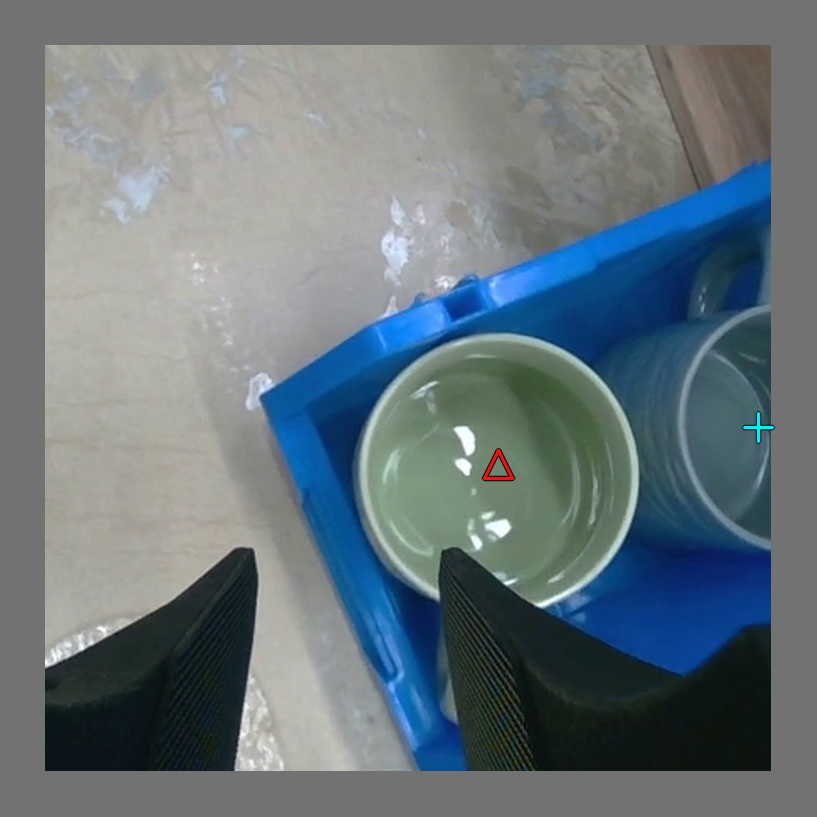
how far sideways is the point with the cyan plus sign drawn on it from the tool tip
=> Right 17.1 cm
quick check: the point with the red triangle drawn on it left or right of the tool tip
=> Right
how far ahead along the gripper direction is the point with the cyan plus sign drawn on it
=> Around 12.5 cm
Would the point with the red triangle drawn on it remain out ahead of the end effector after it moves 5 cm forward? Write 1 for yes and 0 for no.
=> 1
